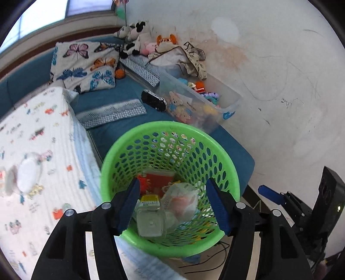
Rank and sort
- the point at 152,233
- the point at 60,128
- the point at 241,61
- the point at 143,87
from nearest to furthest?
the point at 152,233 → the point at 60,128 → the point at 241,61 → the point at 143,87

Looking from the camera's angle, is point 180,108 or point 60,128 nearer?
point 60,128

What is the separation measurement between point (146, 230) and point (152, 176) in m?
0.182

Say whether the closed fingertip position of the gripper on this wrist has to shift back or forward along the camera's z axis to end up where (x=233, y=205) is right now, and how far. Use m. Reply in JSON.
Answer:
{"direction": "back", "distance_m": 0.053}

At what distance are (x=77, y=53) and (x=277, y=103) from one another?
134.6 cm

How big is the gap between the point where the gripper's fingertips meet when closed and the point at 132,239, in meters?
0.115

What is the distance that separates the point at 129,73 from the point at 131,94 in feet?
0.942

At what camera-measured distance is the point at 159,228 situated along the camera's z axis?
185mm

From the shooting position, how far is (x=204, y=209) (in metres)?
0.309

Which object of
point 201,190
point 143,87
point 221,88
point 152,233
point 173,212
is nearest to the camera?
point 152,233

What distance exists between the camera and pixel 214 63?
67.8 cm

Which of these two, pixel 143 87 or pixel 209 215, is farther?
pixel 143 87

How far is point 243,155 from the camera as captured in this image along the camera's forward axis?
738 millimetres

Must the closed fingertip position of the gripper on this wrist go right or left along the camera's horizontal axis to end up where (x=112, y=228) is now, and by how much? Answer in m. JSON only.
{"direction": "left", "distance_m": 0.033}

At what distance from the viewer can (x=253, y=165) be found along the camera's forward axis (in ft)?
2.344

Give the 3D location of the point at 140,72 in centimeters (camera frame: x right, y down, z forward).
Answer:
(-23.6, -54.2, 84.3)

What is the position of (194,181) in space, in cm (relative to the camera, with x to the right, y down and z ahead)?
(6.6, 10.3, 38.6)

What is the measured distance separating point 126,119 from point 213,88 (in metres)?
0.562

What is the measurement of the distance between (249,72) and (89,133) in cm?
91.1

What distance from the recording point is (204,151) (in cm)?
31.9

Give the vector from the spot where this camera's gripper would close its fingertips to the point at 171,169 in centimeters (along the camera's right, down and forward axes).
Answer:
(-0.2, 3.7, 28.5)

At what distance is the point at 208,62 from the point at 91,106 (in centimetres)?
78.0

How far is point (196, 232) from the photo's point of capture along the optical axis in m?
0.235

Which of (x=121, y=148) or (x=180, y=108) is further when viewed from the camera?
(x=180, y=108)

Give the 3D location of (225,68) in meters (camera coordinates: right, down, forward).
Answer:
(0.320, -0.463, 0.643)

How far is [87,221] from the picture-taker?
0.201 feet

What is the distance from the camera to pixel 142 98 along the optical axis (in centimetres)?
77.9
